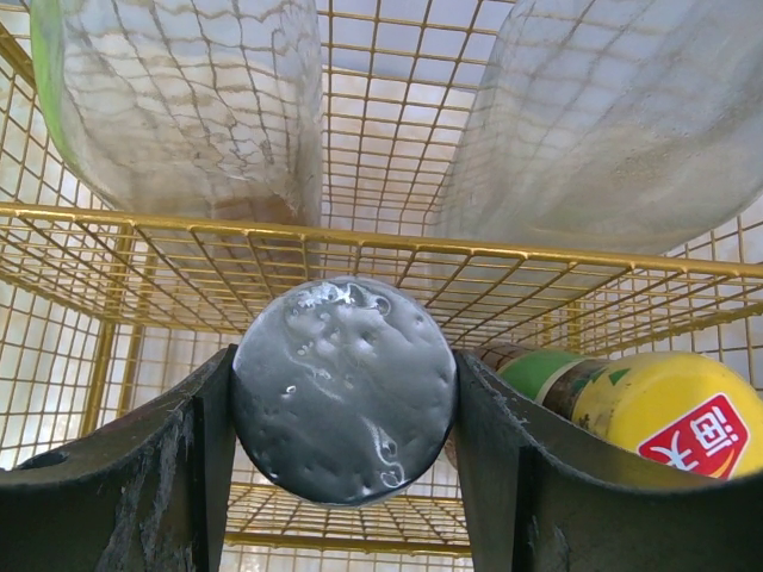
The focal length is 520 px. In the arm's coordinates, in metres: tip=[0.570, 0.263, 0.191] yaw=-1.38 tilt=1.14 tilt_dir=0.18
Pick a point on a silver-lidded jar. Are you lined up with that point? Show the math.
Silver-lidded jar: pixel (342, 366)
Going straight down, the gripper lands at: (349, 360)
Error right in the image ≈ -0.002 m
Error up in the image ≈ -0.005 m
Image right, in the arm's axes = (cos(yaw), sin(yaw)) = (cos(-1.38), sin(-1.38)) = (0.190, -0.982)
Image up, in the arm's axes = (-sin(yaw), cos(yaw)) = (0.982, 0.190)
Move = error right × image right + error up × image up = -0.002 × (0.190, -0.982) + (-0.005) × (0.982, 0.190) = (-0.005, 0.001) m
New position = tip + move = (0.570, 0.263) + (-0.005, 0.001) = (0.565, 0.264) m
Length of the move = √((-0.005)² + 0.001²) = 0.005 m
Lined up (within 0.02 m)? 0.005 < 0.02, so yes
